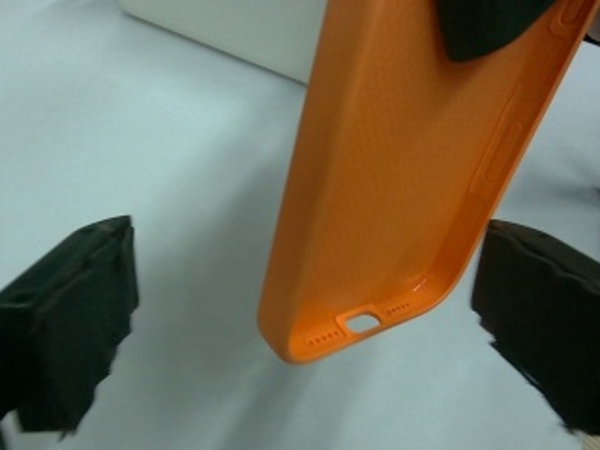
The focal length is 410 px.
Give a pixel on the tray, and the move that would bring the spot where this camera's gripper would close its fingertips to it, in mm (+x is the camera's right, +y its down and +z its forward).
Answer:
(235, 29), offset (-49, -153, 184)

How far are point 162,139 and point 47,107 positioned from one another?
8.5 centimetres

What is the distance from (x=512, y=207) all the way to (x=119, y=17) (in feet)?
1.121

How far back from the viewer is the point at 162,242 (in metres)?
0.218

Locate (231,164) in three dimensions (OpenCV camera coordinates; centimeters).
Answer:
(-4.4, -3.9, 25.9)

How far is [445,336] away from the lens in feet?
0.699

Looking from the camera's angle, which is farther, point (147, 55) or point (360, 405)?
point (147, 55)

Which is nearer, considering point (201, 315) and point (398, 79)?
point (398, 79)

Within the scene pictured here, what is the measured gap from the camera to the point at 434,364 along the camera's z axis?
0.204 meters

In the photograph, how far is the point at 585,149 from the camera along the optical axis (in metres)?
0.320

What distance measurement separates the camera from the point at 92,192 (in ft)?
0.755

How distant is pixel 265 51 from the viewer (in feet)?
0.992

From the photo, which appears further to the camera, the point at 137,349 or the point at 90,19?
the point at 90,19

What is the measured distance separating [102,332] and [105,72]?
28.0 cm

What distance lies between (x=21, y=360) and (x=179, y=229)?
17.0 centimetres

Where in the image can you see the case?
[404,179]

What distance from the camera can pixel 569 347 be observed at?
73mm

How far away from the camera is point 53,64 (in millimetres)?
291

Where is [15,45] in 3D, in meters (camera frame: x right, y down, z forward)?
(-0.221, -0.140, 0.298)
